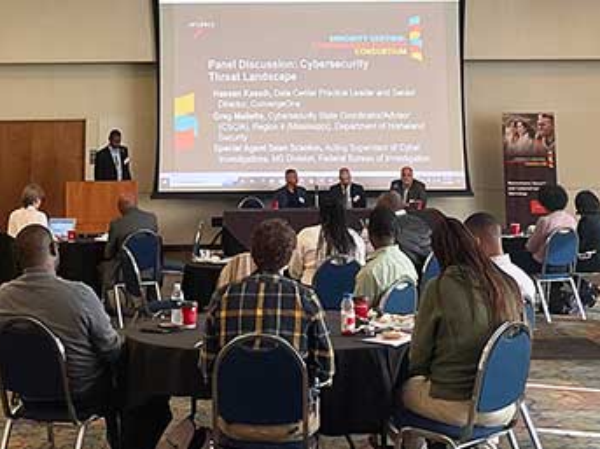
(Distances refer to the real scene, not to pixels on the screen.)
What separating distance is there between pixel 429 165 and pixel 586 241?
12.8 ft

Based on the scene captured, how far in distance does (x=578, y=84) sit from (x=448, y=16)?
2.52 metres

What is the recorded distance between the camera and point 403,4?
10.6m

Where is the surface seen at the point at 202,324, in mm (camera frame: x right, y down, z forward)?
(-417, 426, 3238)

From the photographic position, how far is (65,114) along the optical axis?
37.3 feet

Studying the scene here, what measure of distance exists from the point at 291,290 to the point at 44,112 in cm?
983

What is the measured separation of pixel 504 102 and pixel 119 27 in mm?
5860

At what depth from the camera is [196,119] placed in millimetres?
10513

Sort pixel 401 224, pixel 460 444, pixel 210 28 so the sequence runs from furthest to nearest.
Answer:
pixel 210 28
pixel 401 224
pixel 460 444

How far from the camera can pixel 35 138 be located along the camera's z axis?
37.3 ft

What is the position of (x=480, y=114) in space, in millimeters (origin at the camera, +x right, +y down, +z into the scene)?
(2768, -1691, 11504)

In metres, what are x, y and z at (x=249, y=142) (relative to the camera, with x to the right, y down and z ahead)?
(-0.70, -1.15, 10.56)

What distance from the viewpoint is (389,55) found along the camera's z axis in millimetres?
10570

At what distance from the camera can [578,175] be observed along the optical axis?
1146 cm

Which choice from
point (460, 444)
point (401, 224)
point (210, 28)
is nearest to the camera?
point (460, 444)

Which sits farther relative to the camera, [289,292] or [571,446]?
[571,446]

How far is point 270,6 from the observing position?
34.7 feet

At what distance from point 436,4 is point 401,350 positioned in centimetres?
869

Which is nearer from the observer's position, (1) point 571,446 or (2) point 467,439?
(2) point 467,439

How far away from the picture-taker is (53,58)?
36.5 ft

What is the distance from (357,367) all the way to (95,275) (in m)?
4.60

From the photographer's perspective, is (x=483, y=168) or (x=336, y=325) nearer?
(x=336, y=325)

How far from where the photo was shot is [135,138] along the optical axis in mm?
11355
